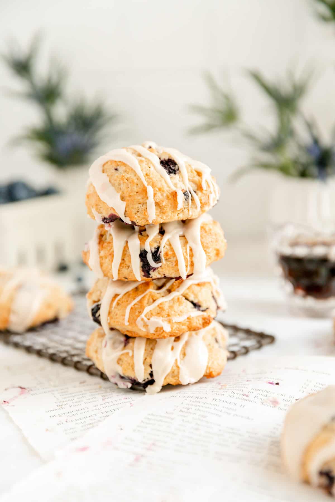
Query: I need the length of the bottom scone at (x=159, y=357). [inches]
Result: about 3.0 inches
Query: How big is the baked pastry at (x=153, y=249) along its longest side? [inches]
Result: about 3.0 inches
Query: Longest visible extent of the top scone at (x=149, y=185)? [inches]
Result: about 2.7 inches
